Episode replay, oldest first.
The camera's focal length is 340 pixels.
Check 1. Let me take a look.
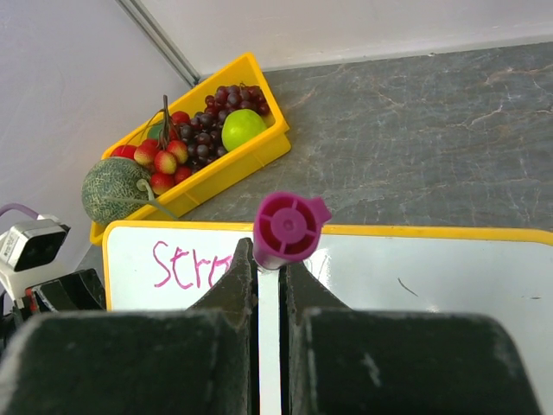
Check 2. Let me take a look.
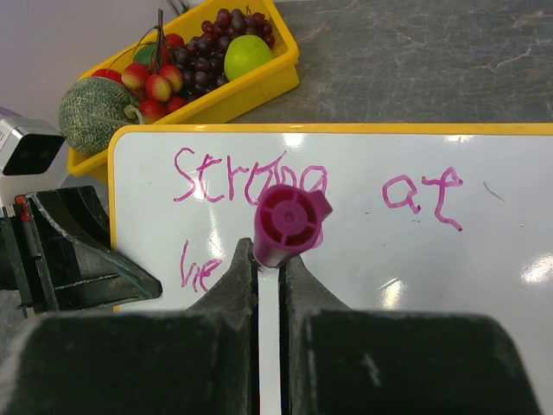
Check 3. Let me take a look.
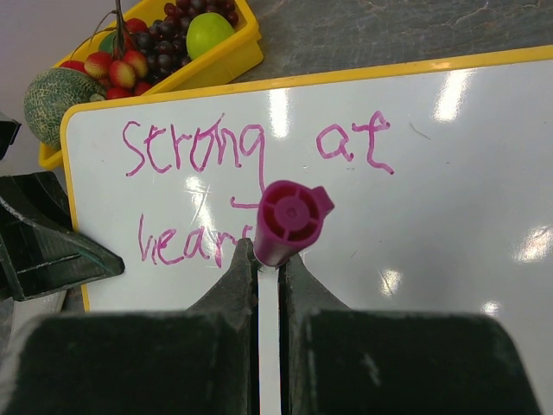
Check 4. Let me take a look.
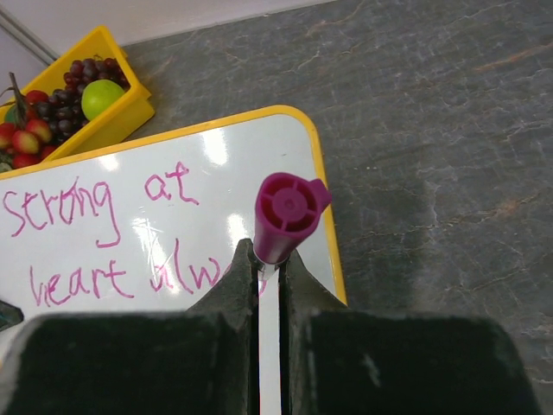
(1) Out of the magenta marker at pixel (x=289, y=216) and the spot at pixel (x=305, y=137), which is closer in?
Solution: the magenta marker at pixel (x=289, y=216)
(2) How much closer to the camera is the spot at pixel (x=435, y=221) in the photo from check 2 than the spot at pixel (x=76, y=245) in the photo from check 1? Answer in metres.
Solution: 0.531m
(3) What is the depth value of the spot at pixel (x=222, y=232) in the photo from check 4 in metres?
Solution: about 0.241m
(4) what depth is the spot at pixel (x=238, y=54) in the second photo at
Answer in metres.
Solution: about 0.463m
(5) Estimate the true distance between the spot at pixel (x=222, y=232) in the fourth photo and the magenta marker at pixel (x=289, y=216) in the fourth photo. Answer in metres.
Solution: about 0.182m
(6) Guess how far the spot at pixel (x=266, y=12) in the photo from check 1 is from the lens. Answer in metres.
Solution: about 0.592m
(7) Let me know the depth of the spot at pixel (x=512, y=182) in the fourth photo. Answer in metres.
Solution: about 0.312m
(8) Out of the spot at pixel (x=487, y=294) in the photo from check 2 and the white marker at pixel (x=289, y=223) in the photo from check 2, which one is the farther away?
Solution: the spot at pixel (x=487, y=294) in the photo from check 2
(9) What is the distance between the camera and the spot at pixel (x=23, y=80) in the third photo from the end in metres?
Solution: about 0.566m
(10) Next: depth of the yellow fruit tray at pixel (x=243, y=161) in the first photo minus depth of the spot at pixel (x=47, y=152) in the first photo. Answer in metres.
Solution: about -0.140m
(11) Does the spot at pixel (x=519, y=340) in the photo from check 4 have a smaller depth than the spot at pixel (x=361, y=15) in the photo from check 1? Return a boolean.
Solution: true
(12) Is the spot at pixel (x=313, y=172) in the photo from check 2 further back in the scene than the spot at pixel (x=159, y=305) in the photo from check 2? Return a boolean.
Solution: false
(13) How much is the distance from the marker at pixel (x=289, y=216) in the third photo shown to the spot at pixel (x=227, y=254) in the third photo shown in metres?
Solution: about 0.167m
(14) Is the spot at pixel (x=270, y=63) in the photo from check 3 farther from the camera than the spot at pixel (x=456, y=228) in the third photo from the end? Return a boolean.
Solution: true
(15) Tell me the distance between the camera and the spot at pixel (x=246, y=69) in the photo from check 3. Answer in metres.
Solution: about 0.478m
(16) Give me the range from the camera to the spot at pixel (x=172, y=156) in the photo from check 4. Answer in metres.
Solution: about 0.244m
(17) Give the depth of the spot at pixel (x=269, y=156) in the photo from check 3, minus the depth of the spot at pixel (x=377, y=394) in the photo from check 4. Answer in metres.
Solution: 0.173m
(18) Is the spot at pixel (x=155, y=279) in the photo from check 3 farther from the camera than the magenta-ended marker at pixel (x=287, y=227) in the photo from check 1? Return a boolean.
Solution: true
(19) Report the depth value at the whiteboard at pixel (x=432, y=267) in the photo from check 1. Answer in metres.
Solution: about 0.177m
